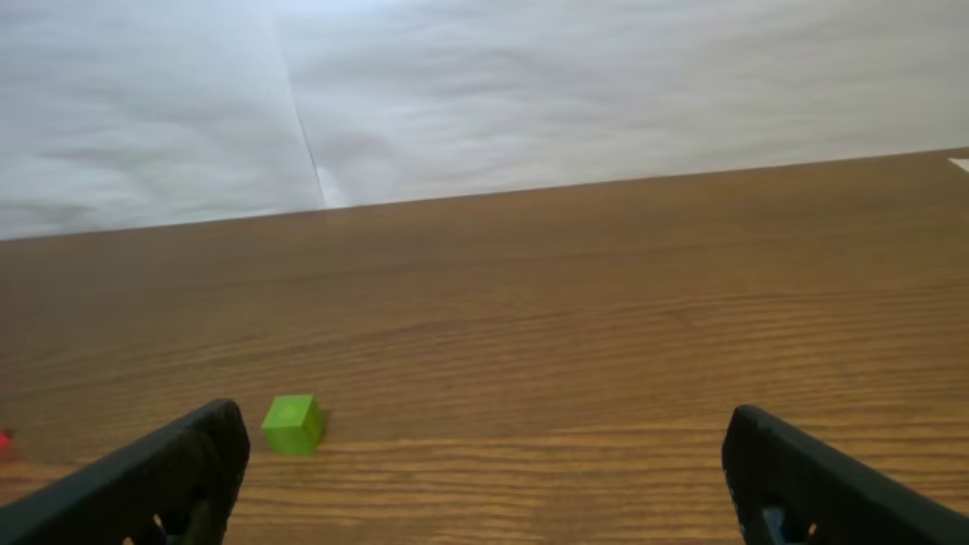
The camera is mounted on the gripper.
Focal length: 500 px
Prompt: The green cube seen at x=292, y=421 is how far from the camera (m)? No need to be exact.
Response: 0.32m.

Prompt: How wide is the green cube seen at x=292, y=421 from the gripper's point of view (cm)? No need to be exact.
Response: 4cm.

